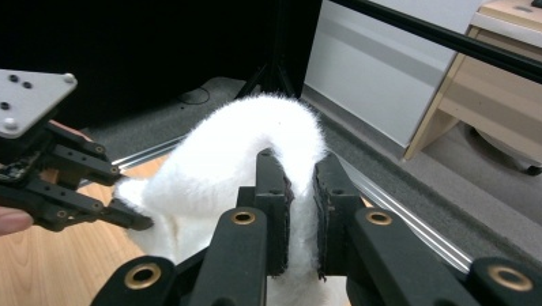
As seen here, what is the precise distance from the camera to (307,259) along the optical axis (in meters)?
0.089

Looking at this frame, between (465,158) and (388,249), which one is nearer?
(388,249)

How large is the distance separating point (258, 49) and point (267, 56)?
0.356m

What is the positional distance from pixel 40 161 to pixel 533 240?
1.617m

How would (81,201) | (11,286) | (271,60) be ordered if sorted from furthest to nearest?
(271,60), (11,286), (81,201)

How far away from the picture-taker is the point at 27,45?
1.058 m

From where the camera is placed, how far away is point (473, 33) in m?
1.065

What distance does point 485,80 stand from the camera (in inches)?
43.77

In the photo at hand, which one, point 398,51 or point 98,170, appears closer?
point 98,170

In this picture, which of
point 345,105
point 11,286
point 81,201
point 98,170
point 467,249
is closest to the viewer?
point 81,201

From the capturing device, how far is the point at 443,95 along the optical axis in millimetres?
1249

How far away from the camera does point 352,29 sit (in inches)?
56.61

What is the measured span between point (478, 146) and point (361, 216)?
6.301ft

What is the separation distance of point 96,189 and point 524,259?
146.1cm

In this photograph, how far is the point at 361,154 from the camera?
1532mm

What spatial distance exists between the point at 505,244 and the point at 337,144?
0.819m

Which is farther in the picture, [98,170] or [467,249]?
[467,249]

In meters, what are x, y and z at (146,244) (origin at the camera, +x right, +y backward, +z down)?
(-0.108, -0.254, 0.079)

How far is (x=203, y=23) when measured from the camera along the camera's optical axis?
1457 millimetres

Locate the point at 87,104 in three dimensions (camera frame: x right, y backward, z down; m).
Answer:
(-0.848, -1.353, -0.227)

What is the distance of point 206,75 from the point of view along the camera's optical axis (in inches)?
66.68

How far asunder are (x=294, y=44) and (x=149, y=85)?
2.495 ft

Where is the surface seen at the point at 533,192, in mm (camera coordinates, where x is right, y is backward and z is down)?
(1239, -1396, 187)
